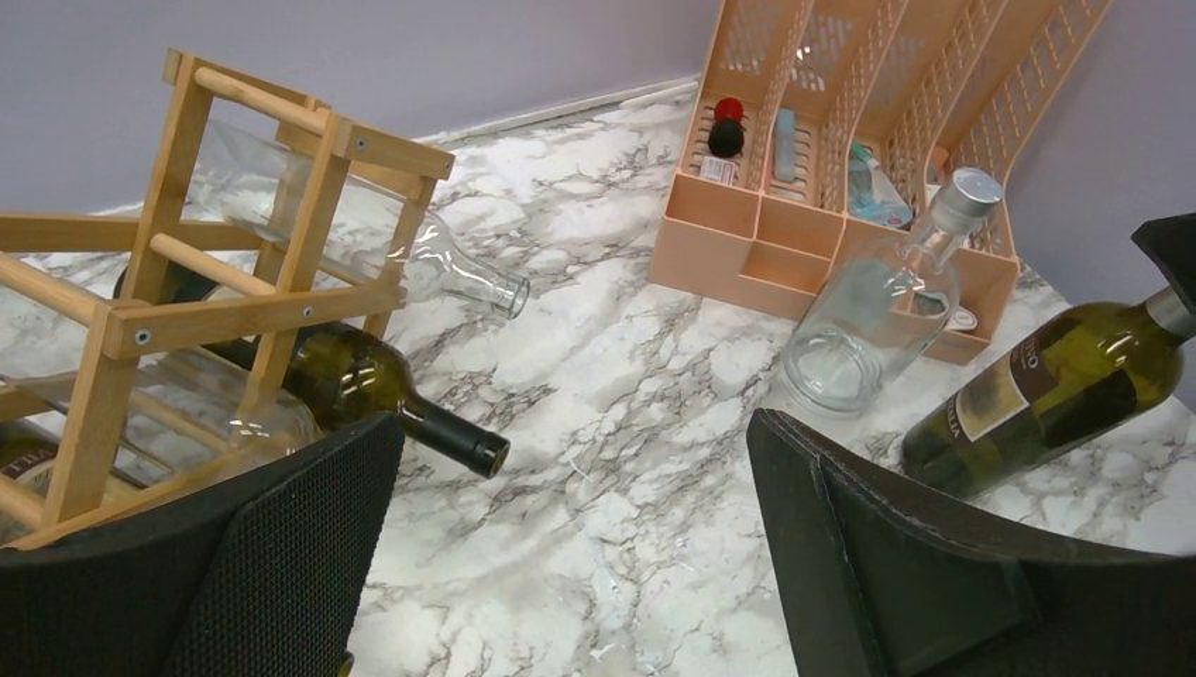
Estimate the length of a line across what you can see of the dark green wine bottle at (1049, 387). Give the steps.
Physical size ≈ 7.9 cm
Edge pixels: (1025, 339), (1078, 446)
Size in the image = √((1078 − 1025)² + (446 − 339)²) = 119 px
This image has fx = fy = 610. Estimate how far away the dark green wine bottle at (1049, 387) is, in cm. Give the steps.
Distance = focal length × physical size ÷ size in the image = 610 × 7.9 ÷ 119 = 40.5 cm
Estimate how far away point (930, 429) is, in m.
0.494
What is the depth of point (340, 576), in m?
0.114
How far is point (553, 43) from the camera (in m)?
0.692
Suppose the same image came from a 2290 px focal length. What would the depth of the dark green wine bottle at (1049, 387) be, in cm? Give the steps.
Distance = focal length × physical size ÷ size in the image = 2290 × 7.9 ÷ 119 = 152.0 cm
